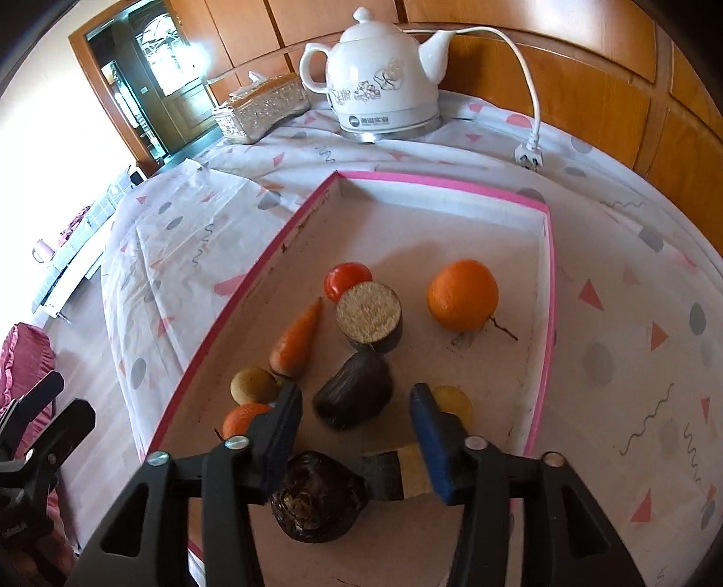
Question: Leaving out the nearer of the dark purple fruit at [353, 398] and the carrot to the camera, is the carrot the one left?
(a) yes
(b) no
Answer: (a)

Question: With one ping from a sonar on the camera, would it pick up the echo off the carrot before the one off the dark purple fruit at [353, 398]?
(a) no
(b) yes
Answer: (a)

